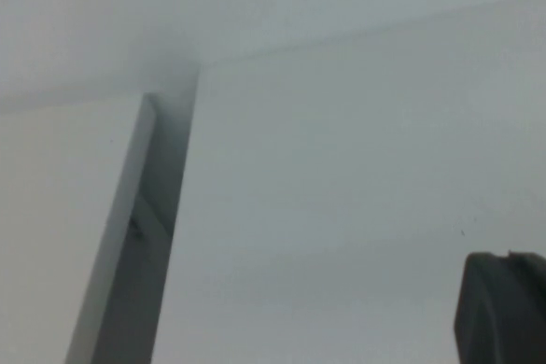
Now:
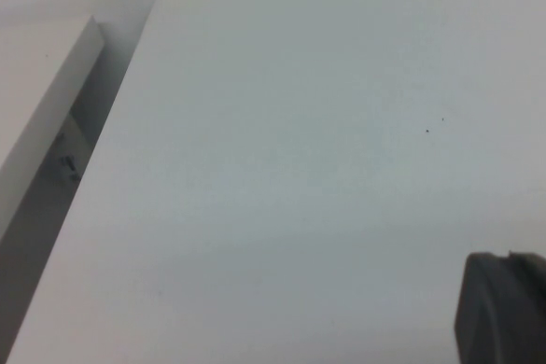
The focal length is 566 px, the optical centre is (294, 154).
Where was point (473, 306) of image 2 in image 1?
on the gripper
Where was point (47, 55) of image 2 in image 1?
[111, 140]
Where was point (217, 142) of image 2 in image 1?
[283, 239]
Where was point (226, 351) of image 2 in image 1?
out of view
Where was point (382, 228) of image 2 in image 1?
[440, 334]
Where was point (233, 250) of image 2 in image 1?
[314, 356]
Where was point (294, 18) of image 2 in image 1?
[334, 95]
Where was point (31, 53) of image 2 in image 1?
[96, 137]
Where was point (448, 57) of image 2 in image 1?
[482, 144]
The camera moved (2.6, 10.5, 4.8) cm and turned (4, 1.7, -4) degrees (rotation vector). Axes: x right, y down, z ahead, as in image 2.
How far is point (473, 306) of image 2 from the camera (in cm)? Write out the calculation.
In image 1: it moves with the camera, so can't triangulate
Estimated depth ≈ 10.7 cm
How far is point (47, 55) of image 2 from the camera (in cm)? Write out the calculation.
In image 1: (111, 140)
Lens distortion: small
Corrected for the turn = (111, 140) rotated by (-4, -1.7, 4) degrees = (92, 166)
Shift in y = 166 − 55 = 111 px
Pixels from centre = 166 − 154 = 12 px
Depth = (focal length × move down − pixels from centre × move ahead) ÷ shift = (566 × 10.5 − 12 × 4.8) ÷ 111 = (5943 − 57.6) ÷ 111 = 5885.4 ÷ 111 = 53.0 cm
